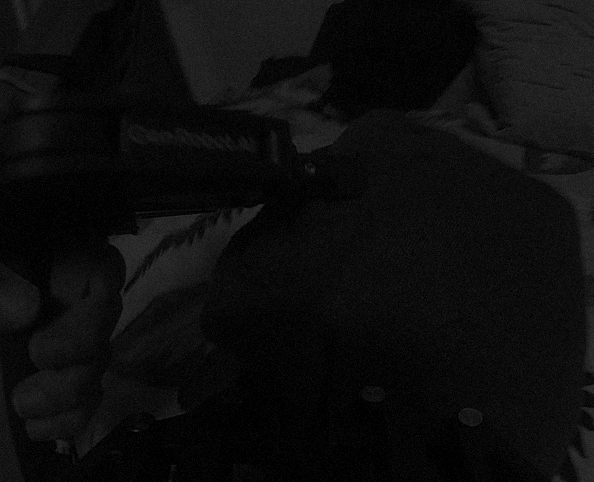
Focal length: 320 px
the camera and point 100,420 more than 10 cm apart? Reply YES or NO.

YES

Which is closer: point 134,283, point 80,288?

point 80,288

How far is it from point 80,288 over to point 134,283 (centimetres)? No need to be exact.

about 24 cm

